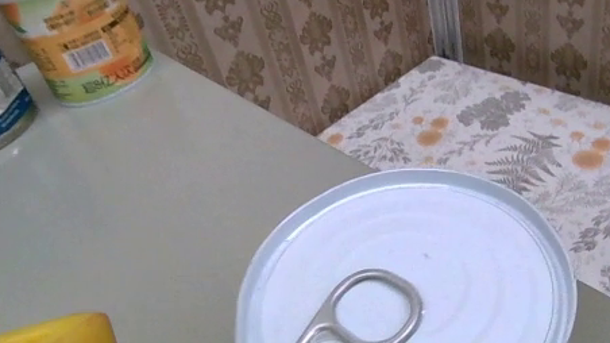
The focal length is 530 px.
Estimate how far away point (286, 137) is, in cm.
28.4
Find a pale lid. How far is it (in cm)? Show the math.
Pixel: (487, 265)
Endpoints: (238, 311), (574, 311)
Size in the image = 574 − 238 = 336 px
Physical size ≈ 7.1 cm
Depth = focal length × physical size / size in the image = 530 × 7.1 / 336 = 11.2 cm
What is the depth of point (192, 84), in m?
0.357
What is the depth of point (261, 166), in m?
0.267
